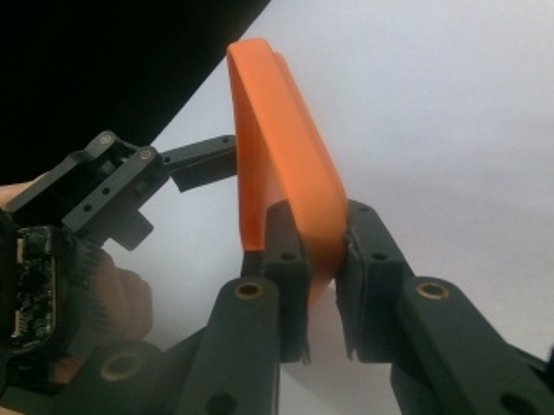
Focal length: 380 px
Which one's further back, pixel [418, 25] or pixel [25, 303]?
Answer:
pixel [418, 25]
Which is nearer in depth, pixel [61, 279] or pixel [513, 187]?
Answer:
pixel [61, 279]
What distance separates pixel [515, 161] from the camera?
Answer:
210 millimetres
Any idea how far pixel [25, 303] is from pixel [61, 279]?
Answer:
14 millimetres
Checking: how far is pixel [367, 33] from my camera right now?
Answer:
354 millimetres
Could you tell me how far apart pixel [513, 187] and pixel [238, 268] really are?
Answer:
188 millimetres
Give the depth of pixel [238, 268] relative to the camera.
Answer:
286 millimetres
